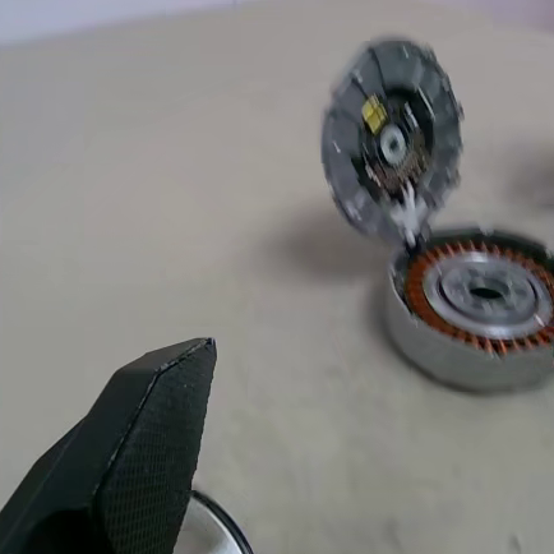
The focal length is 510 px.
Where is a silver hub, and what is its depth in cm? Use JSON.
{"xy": [486, 294], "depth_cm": 22.3}
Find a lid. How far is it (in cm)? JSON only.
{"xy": [389, 137], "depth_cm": 20.7}
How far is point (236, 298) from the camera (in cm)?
23.9
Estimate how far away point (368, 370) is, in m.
0.211
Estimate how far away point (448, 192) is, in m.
0.234
